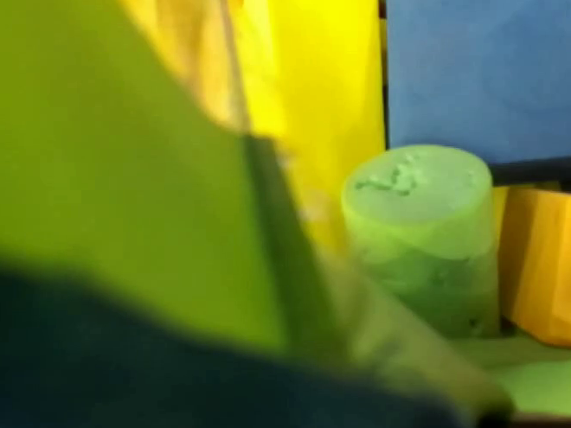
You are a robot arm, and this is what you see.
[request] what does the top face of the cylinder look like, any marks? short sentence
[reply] Its flat top has small dark green chips or scuffs, mostly toward the left and middle.
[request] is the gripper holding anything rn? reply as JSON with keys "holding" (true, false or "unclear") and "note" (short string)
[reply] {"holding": "unclear", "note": "a large blurry green shape fills the left foreground, but no clear grasp is visible"}
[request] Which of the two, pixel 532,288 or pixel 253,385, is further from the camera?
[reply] pixel 532,288
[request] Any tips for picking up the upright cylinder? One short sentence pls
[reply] Come down from above and grip its curved sides, taking care not to knock the pieces packed around it.
